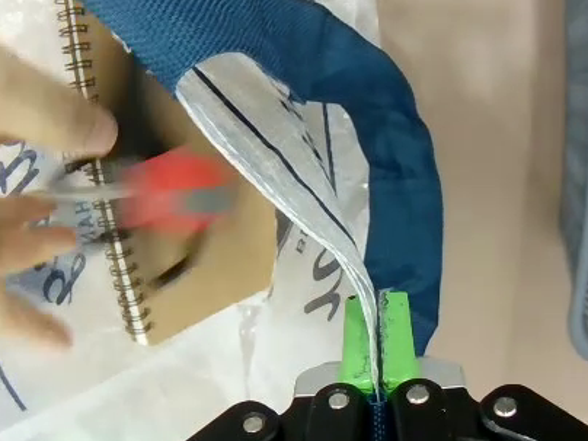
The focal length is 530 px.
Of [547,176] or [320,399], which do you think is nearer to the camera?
[320,399]

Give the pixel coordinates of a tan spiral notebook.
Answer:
(191, 249)

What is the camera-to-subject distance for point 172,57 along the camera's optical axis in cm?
12.1

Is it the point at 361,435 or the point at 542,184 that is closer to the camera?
the point at 361,435

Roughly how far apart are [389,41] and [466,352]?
0.227 metres

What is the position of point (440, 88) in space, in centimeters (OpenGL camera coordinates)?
(9.4, 8.5, -32.2)

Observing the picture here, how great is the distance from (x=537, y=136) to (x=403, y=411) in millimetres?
275

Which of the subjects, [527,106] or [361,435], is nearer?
[361,435]

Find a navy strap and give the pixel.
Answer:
(315, 83)

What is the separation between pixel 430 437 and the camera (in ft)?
0.283

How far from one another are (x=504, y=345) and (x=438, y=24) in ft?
0.756

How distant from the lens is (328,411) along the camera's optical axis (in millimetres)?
97

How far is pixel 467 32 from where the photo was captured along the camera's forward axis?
30.9cm

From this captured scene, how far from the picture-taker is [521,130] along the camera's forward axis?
0.318m

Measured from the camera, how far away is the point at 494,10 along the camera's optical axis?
0.986 feet

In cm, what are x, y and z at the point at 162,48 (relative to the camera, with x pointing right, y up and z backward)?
(-3.2, 4.2, -12.1)

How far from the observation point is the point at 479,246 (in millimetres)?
344

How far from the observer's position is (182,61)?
121 millimetres

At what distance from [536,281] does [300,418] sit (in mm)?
294
